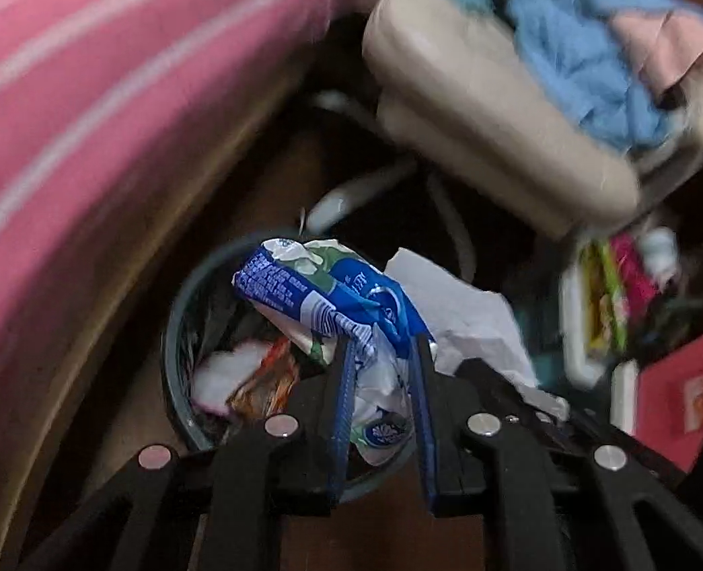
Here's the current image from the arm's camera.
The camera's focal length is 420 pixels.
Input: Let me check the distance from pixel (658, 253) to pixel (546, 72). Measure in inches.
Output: Roughly 16in.
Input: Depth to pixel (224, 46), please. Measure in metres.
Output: Roughly 0.33m from the viewpoint.
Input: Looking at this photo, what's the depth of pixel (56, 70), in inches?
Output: I'd say 7in.
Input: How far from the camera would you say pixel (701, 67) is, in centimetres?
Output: Roughly 47cm from the viewpoint.
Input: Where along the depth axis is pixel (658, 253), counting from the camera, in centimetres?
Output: Somewhere near 64cm.
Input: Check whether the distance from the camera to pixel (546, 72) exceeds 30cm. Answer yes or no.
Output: yes
